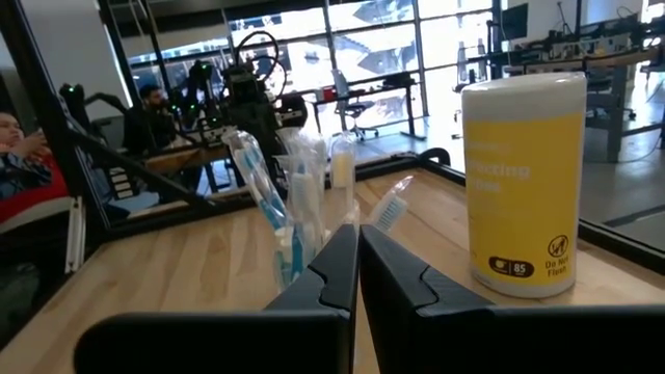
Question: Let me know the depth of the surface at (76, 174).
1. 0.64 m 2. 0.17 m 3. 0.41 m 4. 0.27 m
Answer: 1

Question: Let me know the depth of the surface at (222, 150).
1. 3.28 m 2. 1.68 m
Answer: 2

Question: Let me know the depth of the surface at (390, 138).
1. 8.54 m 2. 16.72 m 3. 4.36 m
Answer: 3

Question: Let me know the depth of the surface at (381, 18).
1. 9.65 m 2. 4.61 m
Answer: 2

